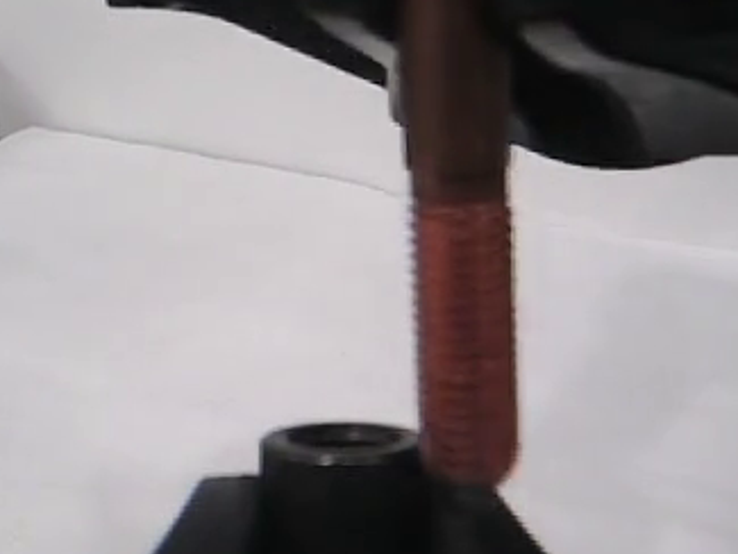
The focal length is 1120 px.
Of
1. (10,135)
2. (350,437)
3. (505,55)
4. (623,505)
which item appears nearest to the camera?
(505,55)

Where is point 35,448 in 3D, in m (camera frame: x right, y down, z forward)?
(-0.140, 0.072, 0.470)

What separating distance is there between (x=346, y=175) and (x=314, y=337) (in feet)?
0.98

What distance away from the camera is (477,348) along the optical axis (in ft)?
0.31

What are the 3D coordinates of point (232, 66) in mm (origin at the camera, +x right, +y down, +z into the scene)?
(-107, -165, 874)

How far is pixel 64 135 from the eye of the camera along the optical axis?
0.92 m

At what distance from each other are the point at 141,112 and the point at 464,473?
855 mm

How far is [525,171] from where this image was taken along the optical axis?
81.7cm

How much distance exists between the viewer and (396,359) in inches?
22.69

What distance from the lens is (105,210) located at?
2.487 ft

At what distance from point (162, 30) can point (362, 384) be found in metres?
0.45

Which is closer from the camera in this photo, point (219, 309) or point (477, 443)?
point (477, 443)

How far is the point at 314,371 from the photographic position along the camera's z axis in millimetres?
558

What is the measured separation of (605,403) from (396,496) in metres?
0.46

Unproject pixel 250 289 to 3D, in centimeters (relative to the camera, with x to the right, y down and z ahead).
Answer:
(-6.9, 0.7, 64.9)

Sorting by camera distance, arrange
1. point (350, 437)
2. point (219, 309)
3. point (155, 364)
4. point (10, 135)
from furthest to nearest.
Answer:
point (10, 135) → point (219, 309) → point (155, 364) → point (350, 437)

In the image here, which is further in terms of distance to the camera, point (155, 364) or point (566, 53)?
point (155, 364)

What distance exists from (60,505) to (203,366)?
0.13 metres

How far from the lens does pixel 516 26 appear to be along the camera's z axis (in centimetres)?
8.9

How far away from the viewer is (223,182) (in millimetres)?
833

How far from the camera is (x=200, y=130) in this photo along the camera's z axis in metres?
0.90

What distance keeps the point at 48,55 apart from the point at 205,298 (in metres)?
0.40

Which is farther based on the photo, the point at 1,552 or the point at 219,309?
the point at 219,309
